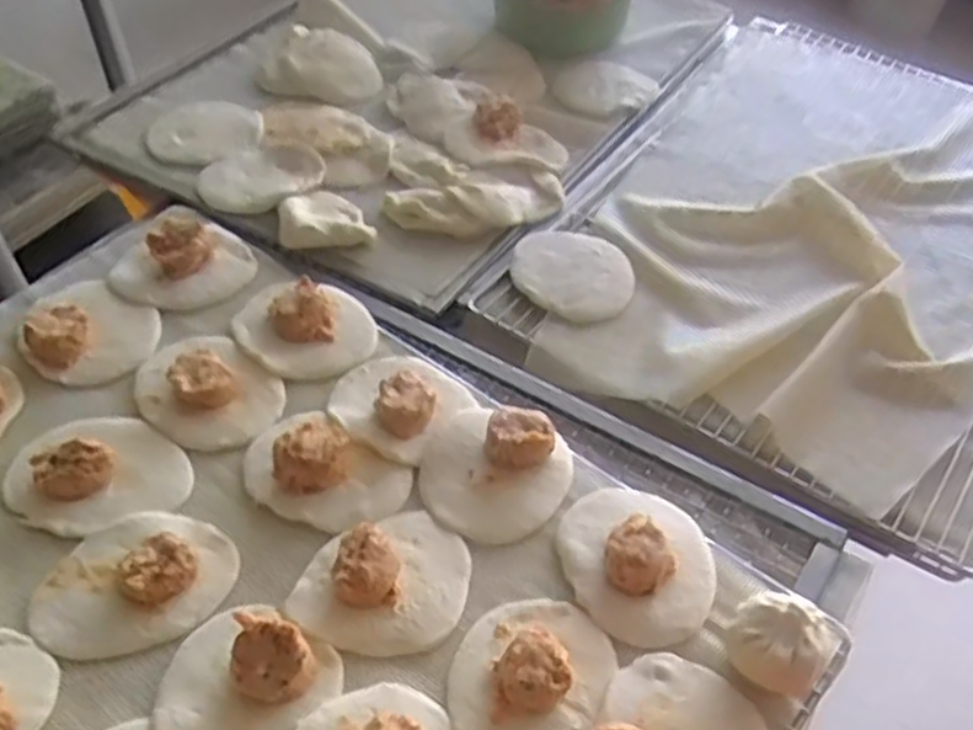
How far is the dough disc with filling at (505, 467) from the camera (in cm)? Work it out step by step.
Endpoints: (417, 476), (573, 476)
True size: about 9.6 cm
Apparent size = 573 - 417 = 156 px
Focal length: about 880 px
Distance from the camera = focal length * true size / apparent size = 880 * 9.6 / 156 = 54.2 cm
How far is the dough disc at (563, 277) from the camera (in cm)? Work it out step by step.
Endpoints: (509, 275), (634, 275)
True size: about 9.7 cm
Apparent size = 634 - 509 = 125 px
Distance from the camera = focal length * true size / apparent size = 880 * 9.7 / 125 = 68.3 cm
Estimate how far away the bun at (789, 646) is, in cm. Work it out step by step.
Endpoints: (731, 618), (824, 673)
True size: about 5.7 cm
Apparent size = sqrt((824 - 731)^2 + (673 - 618)^2) = 108 px
Distance from the camera = focal length * true size / apparent size = 880 * 5.7 / 108 = 46.4 cm
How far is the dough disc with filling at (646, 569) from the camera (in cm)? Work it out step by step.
Endpoints: (633, 489), (633, 648)
True size: about 9.1 cm
Apparent size = 648 - 489 = 159 px
Distance from the camera = focal length * true size / apparent size = 880 * 9.1 / 159 = 50.4 cm
